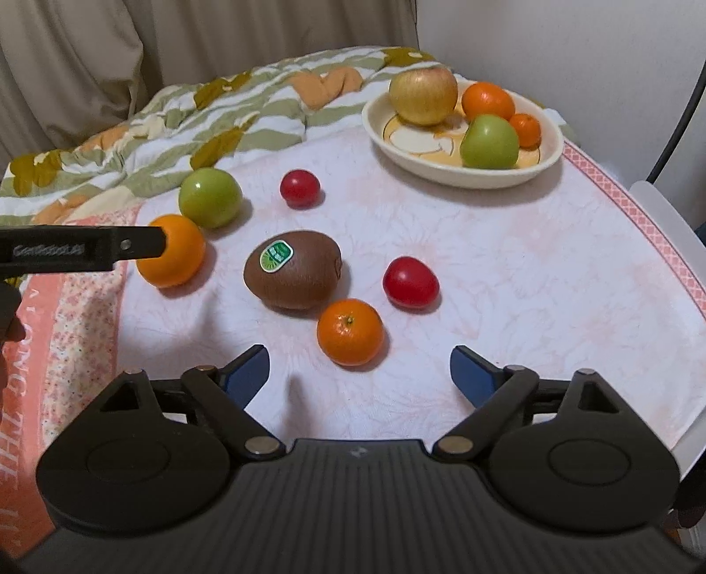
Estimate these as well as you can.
- farther from lens, the kiwi at (292, 268) or the yellow apple at (424, 96): yellow apple
- farther from lens, the tomato at (411, 283) or the cream bowl at (446, 170): cream bowl
- farther from lens, the spot at (109, 217) or the small mandarin at (350, 332): spot at (109, 217)
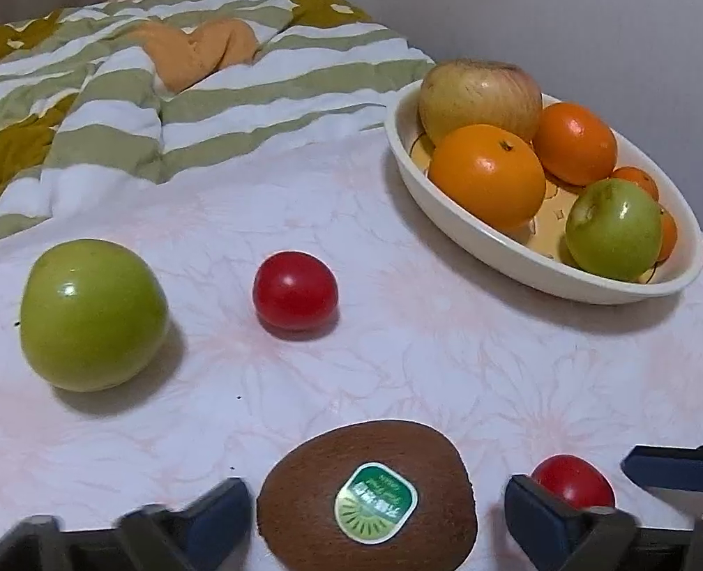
- farther from lens, the brown kiwi at (368, 510) or the white oval bowl at (609, 291): white oval bowl
- farther from lens, the loose green apple at (94, 315) or the striped quilt at (100, 92): striped quilt
- farther from lens, the spot at (360, 285) or the spot at (19, 397): spot at (360, 285)
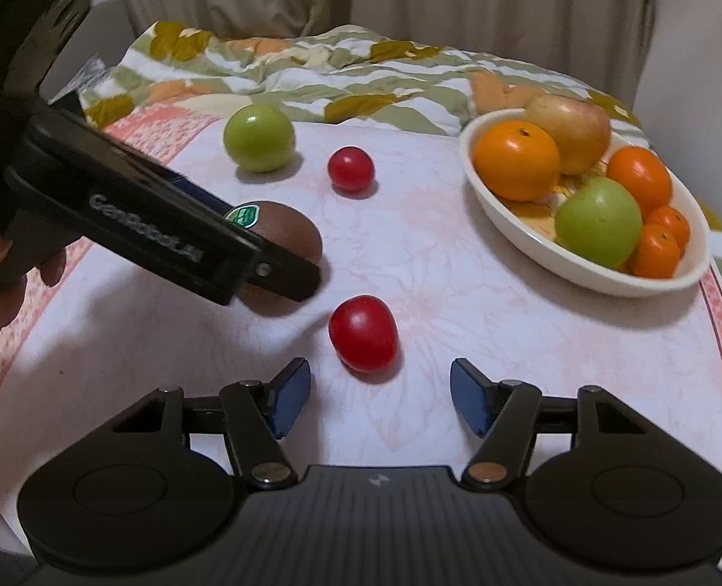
- farther from lens, the spot at (360, 32) or the kiwi at (294, 229): spot at (360, 32)
- farther from lens, the spot at (484, 223) or the red tomato at (364, 333): spot at (484, 223)
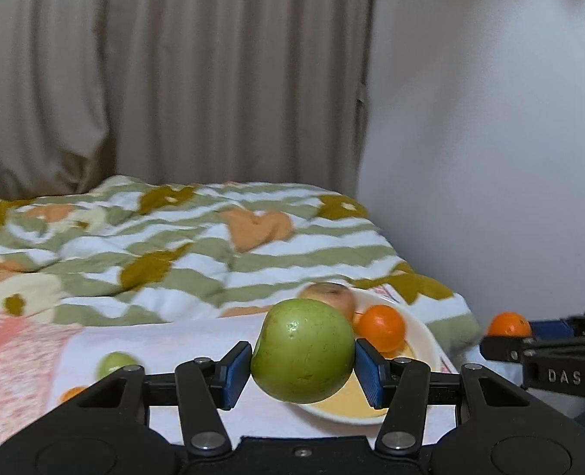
- farther from lens, the spot at (507, 139) or the cream plate at (427, 347): spot at (507, 139)
- farther from lens, the green apple at (302, 350) or the spot at (190, 149): spot at (190, 149)
